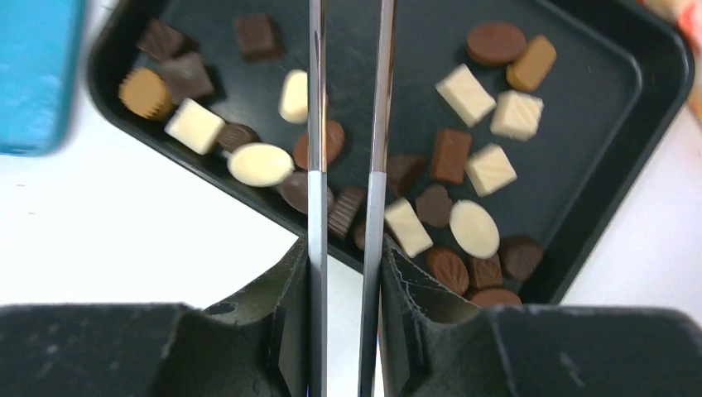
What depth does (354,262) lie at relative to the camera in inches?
8.93

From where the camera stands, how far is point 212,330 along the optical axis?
4.2 centimetres

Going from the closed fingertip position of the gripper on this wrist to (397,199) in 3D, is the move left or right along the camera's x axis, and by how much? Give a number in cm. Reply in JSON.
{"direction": "right", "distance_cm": 3.5}

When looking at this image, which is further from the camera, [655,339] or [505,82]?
[505,82]

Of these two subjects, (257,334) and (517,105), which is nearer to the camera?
(257,334)

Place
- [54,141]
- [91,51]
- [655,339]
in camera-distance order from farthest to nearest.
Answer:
[54,141]
[91,51]
[655,339]

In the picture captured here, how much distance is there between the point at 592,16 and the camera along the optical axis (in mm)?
240

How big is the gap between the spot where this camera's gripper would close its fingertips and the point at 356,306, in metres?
0.119

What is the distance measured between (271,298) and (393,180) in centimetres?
15.8

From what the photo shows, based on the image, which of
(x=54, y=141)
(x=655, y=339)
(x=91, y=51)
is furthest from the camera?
(x=54, y=141)

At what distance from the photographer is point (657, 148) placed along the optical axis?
10.04 inches

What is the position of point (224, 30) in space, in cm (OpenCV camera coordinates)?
(-8.5, -11.6, 24.3)

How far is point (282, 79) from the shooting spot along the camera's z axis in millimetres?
245

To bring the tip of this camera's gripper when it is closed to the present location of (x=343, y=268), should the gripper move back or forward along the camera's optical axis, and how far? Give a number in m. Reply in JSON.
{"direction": "forward", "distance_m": 0.102}

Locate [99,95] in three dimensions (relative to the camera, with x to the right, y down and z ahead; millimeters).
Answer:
(-157, -66, 223)

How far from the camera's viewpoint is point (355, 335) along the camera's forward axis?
253mm

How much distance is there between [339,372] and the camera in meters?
0.254

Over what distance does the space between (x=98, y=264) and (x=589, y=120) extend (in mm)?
360

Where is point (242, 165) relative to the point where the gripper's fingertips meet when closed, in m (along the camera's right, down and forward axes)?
(-0.067, -0.039, 0.080)

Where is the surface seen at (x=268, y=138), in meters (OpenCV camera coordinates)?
(-0.055, -0.042, 0.246)

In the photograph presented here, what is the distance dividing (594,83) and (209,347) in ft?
0.983

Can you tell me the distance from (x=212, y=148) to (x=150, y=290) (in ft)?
0.361

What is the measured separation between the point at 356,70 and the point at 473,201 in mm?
123

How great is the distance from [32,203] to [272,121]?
17.6 centimetres

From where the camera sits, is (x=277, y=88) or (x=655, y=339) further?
(x=277, y=88)

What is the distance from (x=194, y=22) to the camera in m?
0.243

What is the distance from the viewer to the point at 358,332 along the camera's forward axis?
9.97 inches
